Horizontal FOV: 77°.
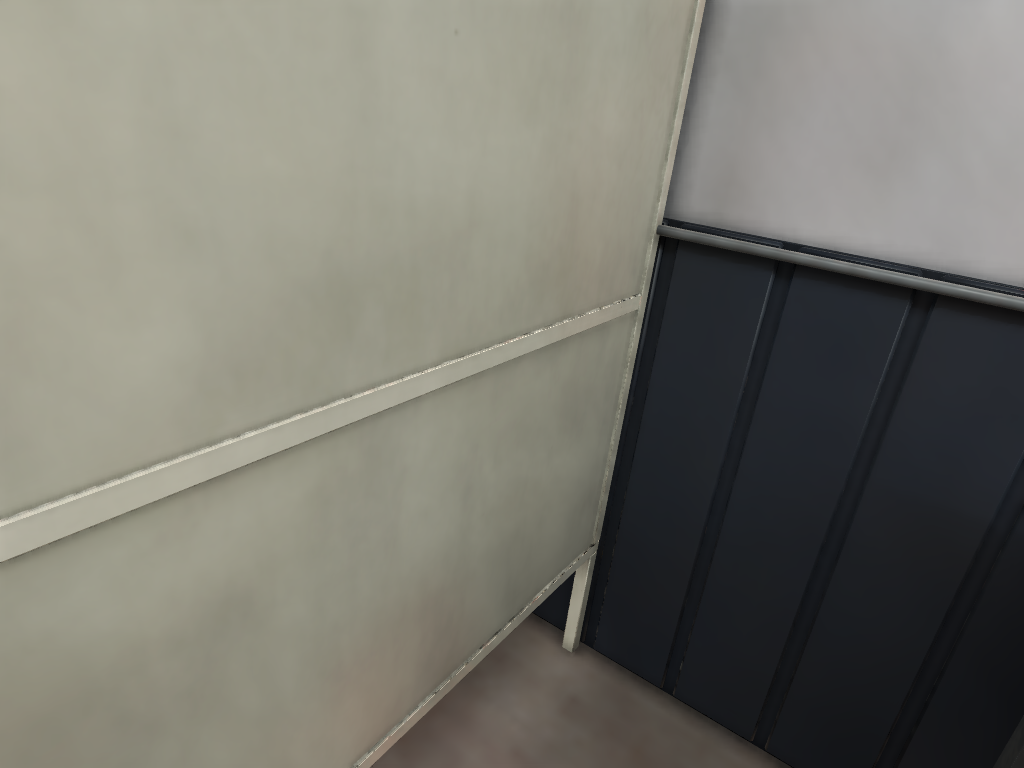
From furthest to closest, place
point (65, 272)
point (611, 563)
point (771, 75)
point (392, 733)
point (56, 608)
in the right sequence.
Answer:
point (611, 563)
point (771, 75)
point (392, 733)
point (56, 608)
point (65, 272)

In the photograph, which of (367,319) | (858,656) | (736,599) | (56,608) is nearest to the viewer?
(56,608)

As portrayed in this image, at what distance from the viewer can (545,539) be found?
1175 mm

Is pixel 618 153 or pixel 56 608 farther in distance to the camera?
pixel 618 153

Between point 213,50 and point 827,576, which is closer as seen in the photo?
point 213,50

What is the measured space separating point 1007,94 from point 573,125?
572mm

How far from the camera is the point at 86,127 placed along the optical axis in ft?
1.287

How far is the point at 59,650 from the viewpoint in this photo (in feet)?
1.585

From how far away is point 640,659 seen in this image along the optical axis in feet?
4.700

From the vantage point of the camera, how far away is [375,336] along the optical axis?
0.652 metres

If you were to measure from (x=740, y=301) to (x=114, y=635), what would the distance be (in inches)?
38.53

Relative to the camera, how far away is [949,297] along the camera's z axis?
0.925 m

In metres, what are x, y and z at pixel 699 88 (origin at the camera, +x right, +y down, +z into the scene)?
(0.309, -0.487, 1.064)

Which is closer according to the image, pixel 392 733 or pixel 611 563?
pixel 392 733

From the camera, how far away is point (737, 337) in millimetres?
1118

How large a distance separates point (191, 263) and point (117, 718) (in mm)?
390

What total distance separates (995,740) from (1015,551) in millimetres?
341

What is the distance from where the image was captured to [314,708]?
765 mm

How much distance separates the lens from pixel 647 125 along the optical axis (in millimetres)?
991

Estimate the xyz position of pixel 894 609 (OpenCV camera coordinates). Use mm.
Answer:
(643, 379, 1084)

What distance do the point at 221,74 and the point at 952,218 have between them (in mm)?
947

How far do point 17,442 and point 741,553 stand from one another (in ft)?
3.736

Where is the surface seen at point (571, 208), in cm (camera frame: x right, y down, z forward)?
(8.2, -24.1, 88.5)
